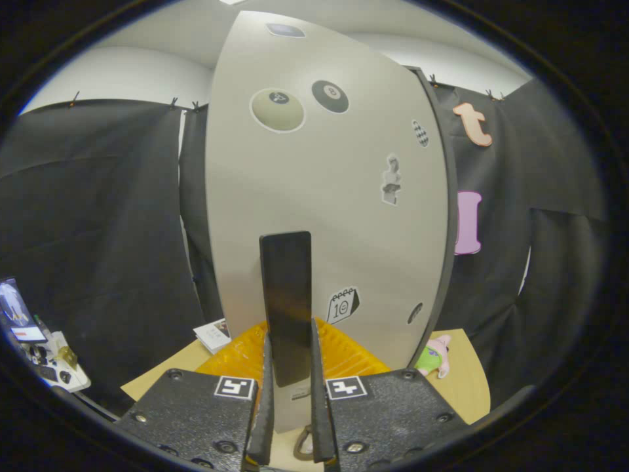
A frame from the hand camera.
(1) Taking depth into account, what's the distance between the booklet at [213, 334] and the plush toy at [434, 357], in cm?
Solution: about 73.5 centimetres
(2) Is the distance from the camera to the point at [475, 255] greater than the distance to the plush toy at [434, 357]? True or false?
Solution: true
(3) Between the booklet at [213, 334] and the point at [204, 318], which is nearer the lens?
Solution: the booklet at [213, 334]
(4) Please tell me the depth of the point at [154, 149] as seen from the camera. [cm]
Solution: about 82.6 centimetres
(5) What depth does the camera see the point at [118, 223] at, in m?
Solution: about 0.698 metres
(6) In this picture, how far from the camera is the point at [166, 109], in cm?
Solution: about 82.3 centimetres
